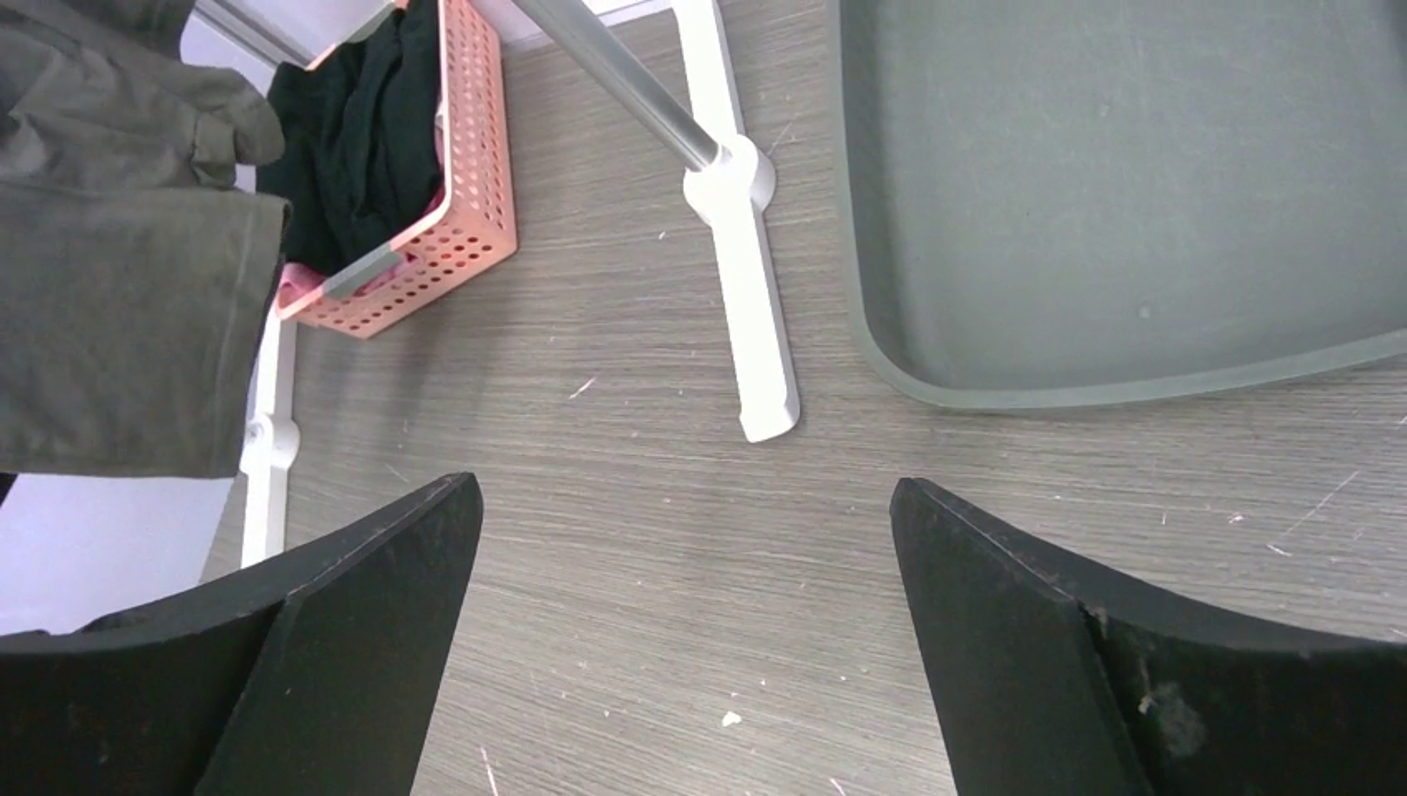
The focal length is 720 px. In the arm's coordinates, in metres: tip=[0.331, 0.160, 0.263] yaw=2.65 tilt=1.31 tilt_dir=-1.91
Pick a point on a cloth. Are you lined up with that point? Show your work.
Cloth: pixel (138, 269)
Where the gripper would land if it went straight down: (944, 614)
Error right in the image ≈ -0.359 m
Error up in the image ≈ 0.182 m
Image right, in the arm's axes = (cos(yaw), sin(yaw)) = (cos(2.65), sin(2.65)) = (-0.882, 0.472)
Image up, in the arm's axes = (-sin(yaw), cos(yaw)) = (-0.472, -0.882)
Move = error right · image right + error up · image up = -0.359 · (-0.882, 0.472) + 0.182 · (-0.472, -0.882) = (0.231, -0.330) m
Target = tip + move = (0.331, 0.160) + (0.231, -0.330) = (0.562, -0.170) m
Length of the move = √(0.231² + (-0.330)²) = 0.403 m
Lined up (within 0.02 m)? 0.403 ≥ 0.02, so no
